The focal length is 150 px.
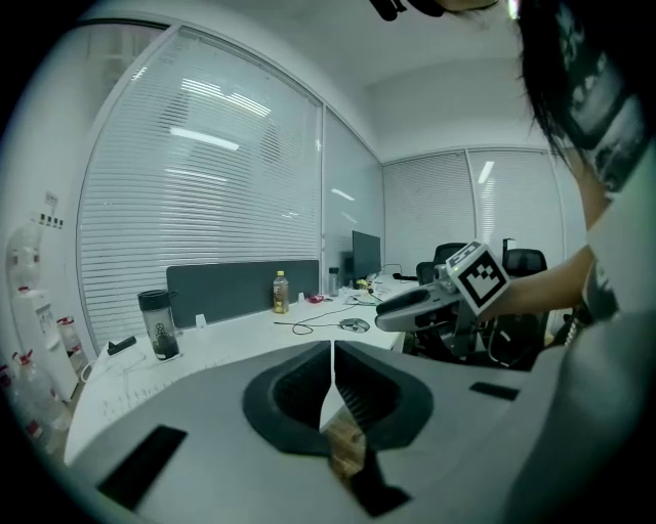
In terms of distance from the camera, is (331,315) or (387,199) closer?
(331,315)

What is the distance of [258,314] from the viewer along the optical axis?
68.7 cm

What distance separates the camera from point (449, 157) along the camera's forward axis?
1433 mm

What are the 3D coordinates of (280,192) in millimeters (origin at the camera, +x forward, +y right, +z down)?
(821, -279, -399)

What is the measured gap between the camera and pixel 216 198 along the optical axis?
1.854ft

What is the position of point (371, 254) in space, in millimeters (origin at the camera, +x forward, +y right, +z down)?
(1427, 401, -75)

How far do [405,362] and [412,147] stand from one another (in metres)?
2.536

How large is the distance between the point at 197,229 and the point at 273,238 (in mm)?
374

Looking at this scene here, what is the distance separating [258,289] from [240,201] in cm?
43.6

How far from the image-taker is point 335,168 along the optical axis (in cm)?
119.2

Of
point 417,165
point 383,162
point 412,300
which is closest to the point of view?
point 412,300

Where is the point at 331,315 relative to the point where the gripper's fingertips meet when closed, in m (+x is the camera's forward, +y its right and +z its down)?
(0.610, 0.004, 0.205)

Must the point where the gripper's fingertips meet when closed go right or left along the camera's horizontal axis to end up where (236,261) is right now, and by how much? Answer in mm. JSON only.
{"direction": "left", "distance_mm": 438}

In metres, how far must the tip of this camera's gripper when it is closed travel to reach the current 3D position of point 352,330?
0.513

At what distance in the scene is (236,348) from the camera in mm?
411

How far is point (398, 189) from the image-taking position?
191.6cm

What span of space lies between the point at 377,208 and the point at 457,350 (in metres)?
1.948

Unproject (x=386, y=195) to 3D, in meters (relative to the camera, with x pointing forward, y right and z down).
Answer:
(2.022, 0.822, -0.945)

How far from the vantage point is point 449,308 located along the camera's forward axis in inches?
6.65

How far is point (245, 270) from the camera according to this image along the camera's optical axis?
0.651 meters

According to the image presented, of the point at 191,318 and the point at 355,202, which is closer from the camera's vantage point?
the point at 191,318

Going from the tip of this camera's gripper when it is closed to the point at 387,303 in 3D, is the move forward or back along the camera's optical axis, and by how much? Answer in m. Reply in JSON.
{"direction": "forward", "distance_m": 0.154}

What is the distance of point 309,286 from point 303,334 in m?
0.445

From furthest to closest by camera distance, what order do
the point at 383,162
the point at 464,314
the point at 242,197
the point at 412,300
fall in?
the point at 383,162, the point at 242,197, the point at 412,300, the point at 464,314

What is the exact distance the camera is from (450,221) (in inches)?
60.80

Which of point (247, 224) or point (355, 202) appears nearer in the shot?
point (247, 224)

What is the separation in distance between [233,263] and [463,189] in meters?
2.341
